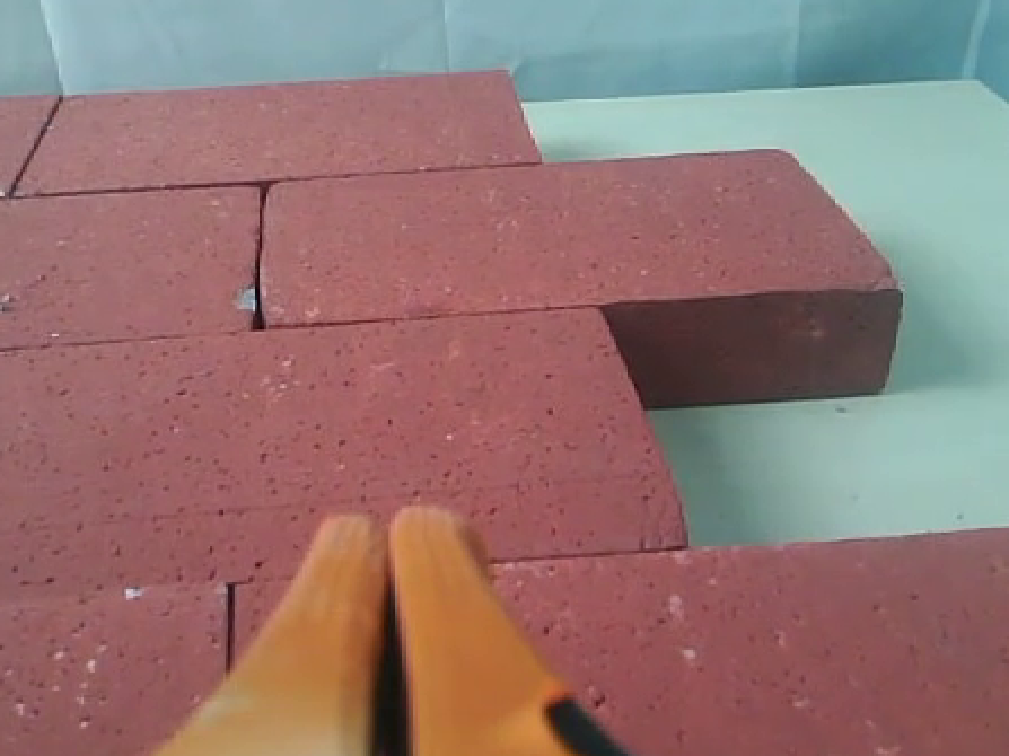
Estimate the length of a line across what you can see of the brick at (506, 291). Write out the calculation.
True size ≈ 23.2 cm
Edge pixels: (262, 306), (889, 268)
Apparent size = √((889 - 262)² + (306 - 268)²) = 628 px
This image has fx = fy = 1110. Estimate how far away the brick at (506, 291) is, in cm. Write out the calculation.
Depth = focal length × true size / apparent size = 1110 × 23.2 / 628 = 41.0 cm
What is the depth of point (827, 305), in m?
0.408
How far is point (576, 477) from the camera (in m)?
0.324
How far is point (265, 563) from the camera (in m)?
0.301
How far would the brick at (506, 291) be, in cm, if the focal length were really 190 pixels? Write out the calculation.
Depth = focal length × true size / apparent size = 190 × 23.2 / 628 = 7.0 cm
